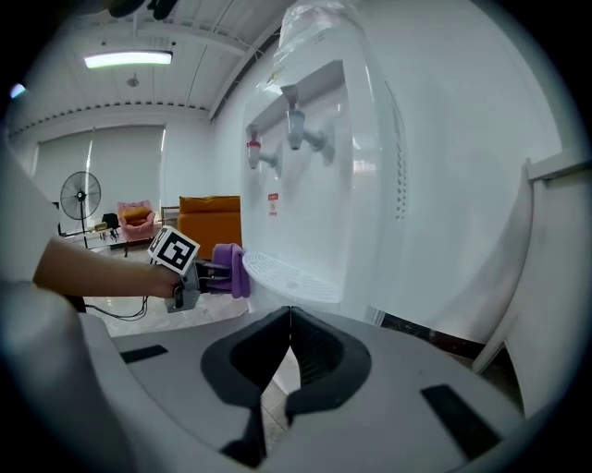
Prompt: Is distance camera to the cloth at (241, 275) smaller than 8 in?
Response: no

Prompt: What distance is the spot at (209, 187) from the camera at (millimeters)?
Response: 2487 mm

